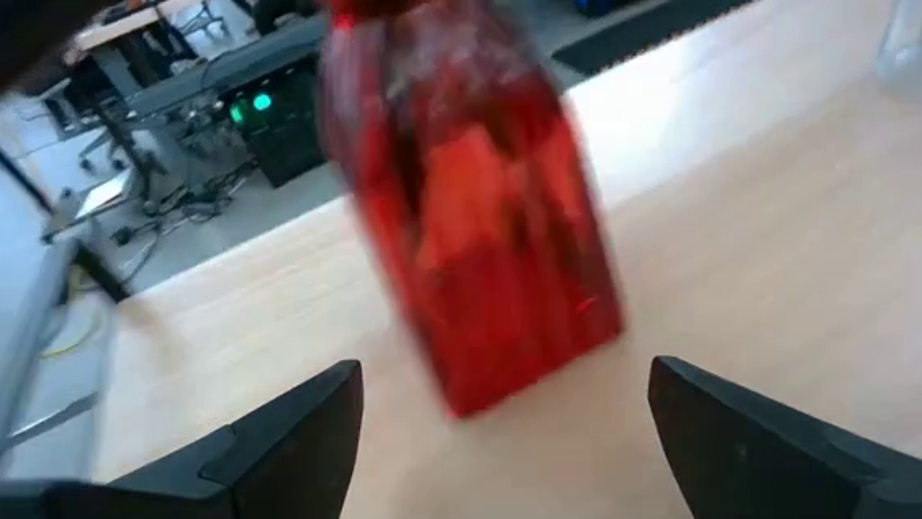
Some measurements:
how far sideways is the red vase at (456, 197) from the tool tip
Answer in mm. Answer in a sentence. Compared with the fingertips, the red vase at (456, 197) sits off to the side by 11 mm to the left.
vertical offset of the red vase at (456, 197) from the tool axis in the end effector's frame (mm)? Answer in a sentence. The up/down move of the end effector in its own frame that lines it up with the red vase at (456, 197) is 38 mm up.
